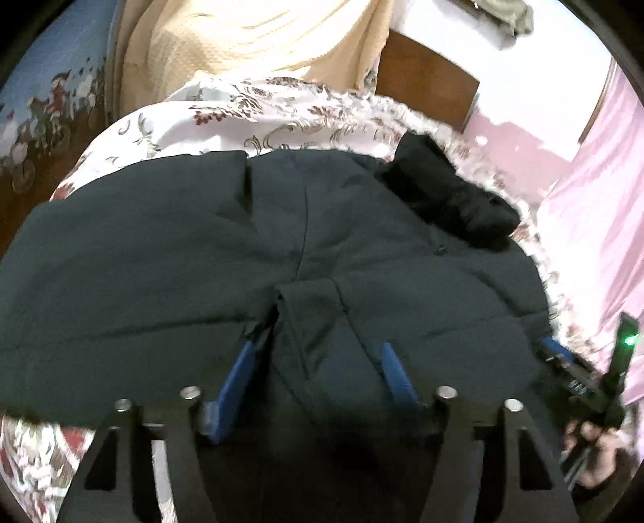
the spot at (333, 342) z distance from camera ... 14.5 centimetres
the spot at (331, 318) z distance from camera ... 15.5 centimetres
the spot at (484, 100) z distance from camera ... 106.2 centimetres
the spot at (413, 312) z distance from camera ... 17.9 centimetres
